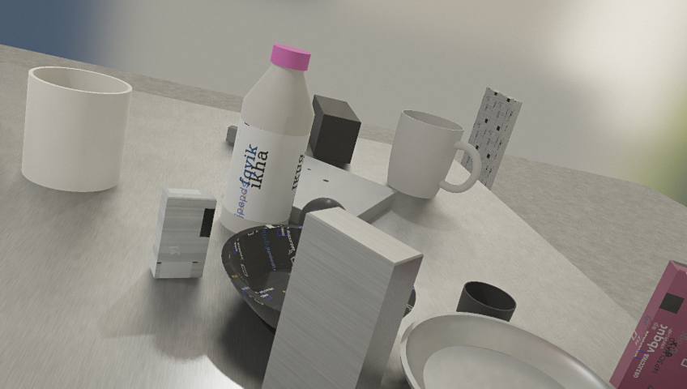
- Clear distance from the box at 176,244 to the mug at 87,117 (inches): 4.9
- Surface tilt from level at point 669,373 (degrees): 90
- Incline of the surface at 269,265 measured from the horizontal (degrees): 46
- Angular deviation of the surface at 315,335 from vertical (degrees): 0
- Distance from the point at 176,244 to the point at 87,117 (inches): 5.9
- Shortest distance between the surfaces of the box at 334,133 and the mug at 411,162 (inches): 1.9
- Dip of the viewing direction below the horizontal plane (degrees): 19
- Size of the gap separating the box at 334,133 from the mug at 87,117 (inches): 10.7
